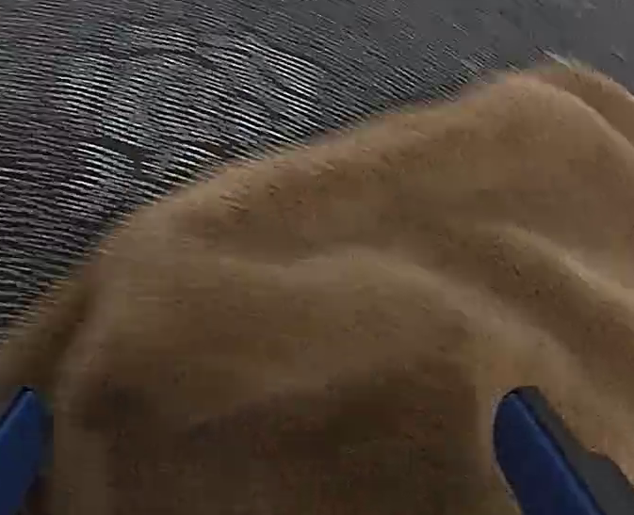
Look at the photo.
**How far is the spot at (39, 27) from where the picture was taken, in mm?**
183 millimeters

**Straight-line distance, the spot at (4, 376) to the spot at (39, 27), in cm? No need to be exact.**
13 centimeters

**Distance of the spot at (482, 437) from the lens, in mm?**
124 millimeters

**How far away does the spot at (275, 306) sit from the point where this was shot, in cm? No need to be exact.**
13 centimeters

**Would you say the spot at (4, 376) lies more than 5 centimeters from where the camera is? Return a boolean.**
true

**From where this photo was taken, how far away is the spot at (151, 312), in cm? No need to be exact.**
12 centimeters

